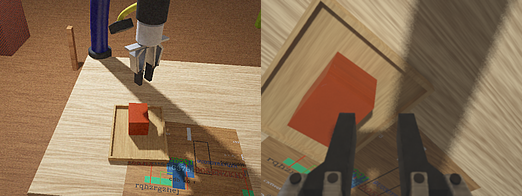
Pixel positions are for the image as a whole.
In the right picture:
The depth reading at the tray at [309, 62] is 221mm.
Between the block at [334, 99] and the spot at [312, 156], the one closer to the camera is the block at [334, 99].
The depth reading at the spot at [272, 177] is 340mm.
